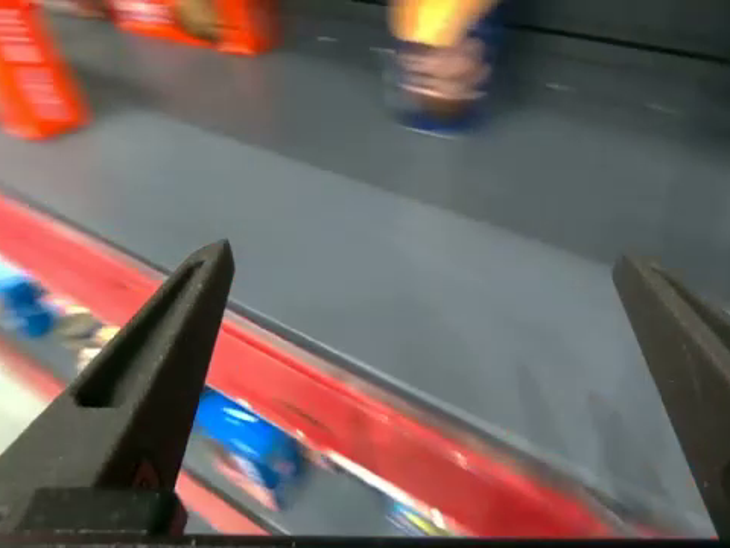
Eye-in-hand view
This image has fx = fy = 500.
the point at (522, 86) z-depth: 0.431 m
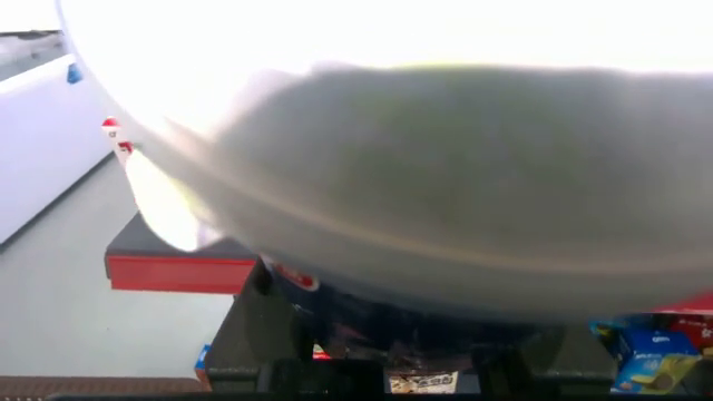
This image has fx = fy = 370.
the point at (128, 242) z-depth: 0.413 m
